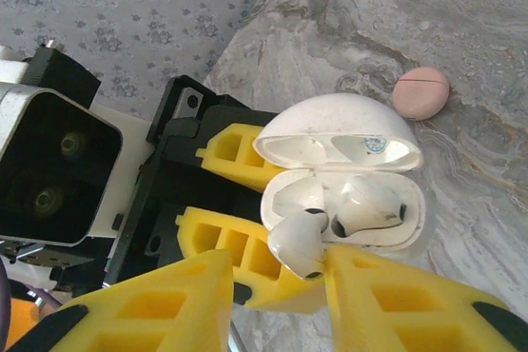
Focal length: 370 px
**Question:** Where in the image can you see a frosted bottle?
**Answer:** There isn't a frosted bottle in this view.

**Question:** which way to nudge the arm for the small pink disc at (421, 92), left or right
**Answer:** In this image, the small pink disc at (421, 92) sits on the gripper's right.

